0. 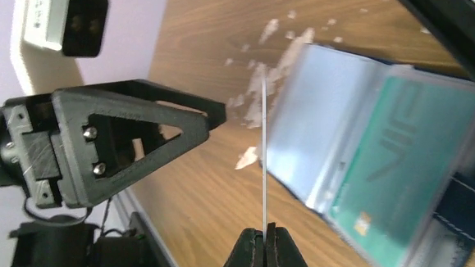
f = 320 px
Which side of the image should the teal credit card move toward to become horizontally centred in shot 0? Left.
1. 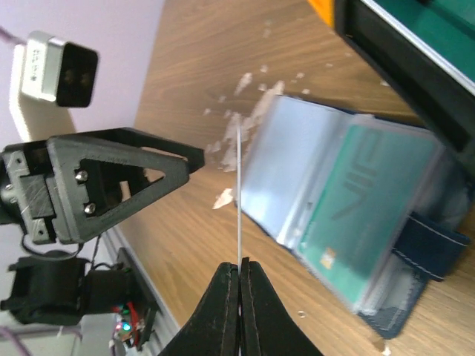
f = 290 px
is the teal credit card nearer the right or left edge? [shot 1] Right.
